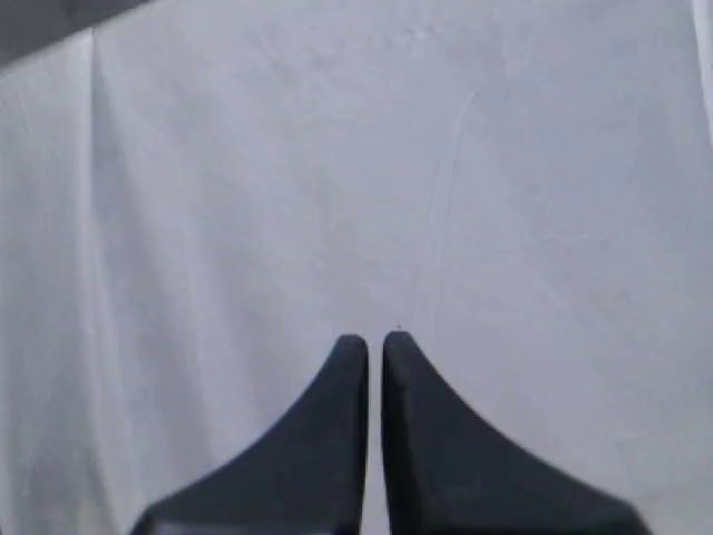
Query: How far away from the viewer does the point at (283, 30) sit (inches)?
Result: Roughly 17.6 in.
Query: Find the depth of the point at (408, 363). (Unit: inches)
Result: Estimated at 3.8 in.
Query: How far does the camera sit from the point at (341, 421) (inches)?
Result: Roughly 3.2 in.
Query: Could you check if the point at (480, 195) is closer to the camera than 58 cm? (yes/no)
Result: yes
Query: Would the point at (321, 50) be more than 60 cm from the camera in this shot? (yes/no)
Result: no
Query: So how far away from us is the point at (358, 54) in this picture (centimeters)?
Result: Roughly 42.7 cm from the viewpoint.
